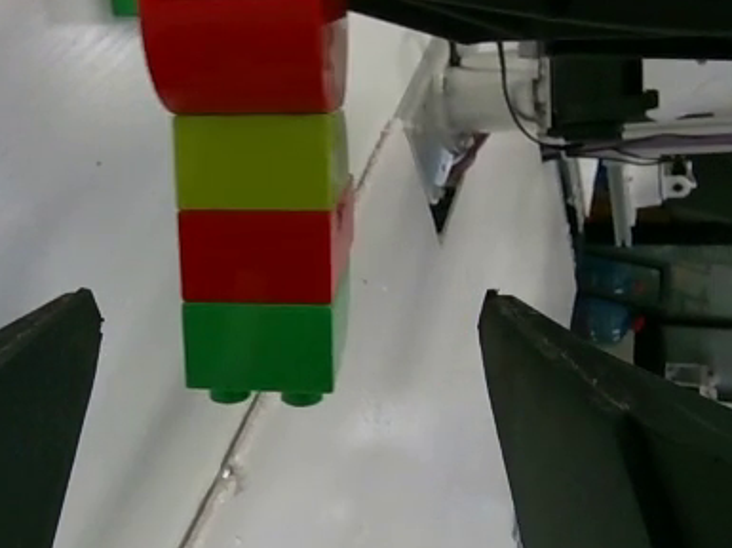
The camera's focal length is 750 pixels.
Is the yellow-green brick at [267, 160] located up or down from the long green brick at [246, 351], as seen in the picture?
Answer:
Up.
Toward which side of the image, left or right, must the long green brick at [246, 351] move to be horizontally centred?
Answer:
Right.
